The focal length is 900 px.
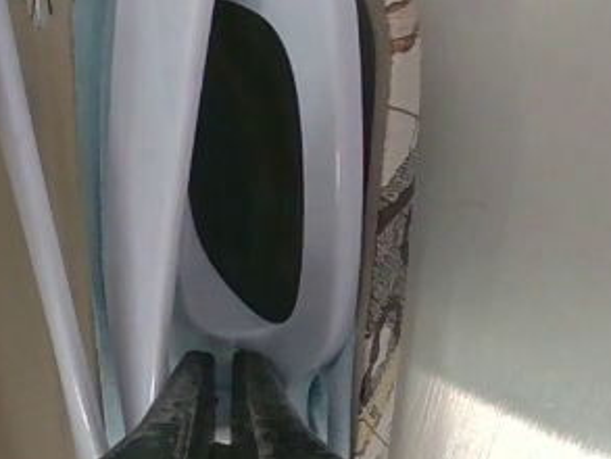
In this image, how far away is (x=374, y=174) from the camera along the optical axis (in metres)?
0.117

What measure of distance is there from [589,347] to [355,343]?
0.105 feet

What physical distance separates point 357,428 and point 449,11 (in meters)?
0.061

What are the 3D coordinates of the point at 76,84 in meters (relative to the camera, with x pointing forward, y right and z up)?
(0.121, -0.031, 0.020)

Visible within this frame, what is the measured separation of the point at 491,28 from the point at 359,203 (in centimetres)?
2.8

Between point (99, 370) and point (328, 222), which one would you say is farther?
point (99, 370)

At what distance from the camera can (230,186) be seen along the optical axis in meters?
0.125

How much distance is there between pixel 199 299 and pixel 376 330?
1.04 inches

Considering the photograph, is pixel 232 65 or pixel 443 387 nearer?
pixel 232 65

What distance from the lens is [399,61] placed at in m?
0.113

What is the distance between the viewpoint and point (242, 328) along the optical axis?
131 mm

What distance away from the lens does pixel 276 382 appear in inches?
4.91

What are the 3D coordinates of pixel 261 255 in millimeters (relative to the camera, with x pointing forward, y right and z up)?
(127, -6, -4)

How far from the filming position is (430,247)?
135mm

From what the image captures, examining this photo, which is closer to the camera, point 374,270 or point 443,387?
point 374,270

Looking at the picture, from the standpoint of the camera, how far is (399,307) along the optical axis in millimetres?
136

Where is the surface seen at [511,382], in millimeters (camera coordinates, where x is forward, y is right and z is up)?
(135, 30, -23)

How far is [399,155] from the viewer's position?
0.393 ft

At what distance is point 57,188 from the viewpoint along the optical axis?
0.128 m

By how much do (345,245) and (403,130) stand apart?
1.7 centimetres
